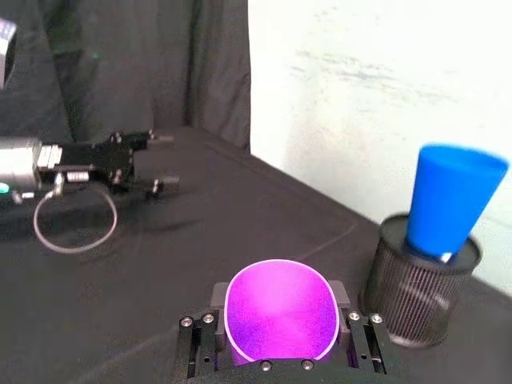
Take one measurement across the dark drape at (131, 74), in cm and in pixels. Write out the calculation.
Real size ≈ 48.2 cm
Edges: (52, 74), (250, 74)
Size in the image = 250 − 52 = 198 px
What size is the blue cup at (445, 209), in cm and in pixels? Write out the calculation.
Real size ≈ 9.8 cm
Edges: (430, 255), (467, 149)
Size in the image = √((467 − 430)² + (255 − 149)²) = 112 px
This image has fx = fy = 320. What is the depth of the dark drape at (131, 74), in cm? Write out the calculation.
Depth = focal length × real size / size in the image = 320 × 48.2 / 198 = 77.9 cm
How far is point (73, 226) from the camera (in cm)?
44.4
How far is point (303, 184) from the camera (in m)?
0.589
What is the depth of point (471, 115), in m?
0.575
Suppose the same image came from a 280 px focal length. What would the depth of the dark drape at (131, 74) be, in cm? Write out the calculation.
Depth = focal length × real size / size in the image = 280 × 48.2 / 198 = 68.2 cm
